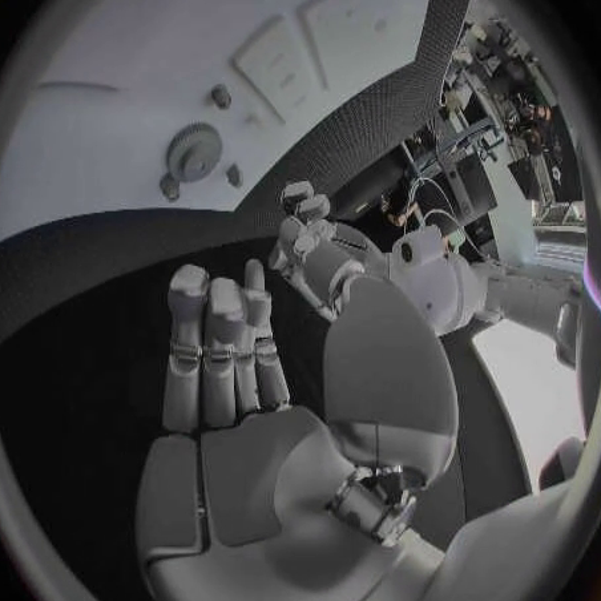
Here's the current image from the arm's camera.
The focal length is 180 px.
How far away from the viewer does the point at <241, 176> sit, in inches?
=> Looks like 8.2 inches.
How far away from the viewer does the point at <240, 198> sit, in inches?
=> Looks like 11.6 inches.
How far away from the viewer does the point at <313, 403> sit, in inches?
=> Looks like 41.7 inches.
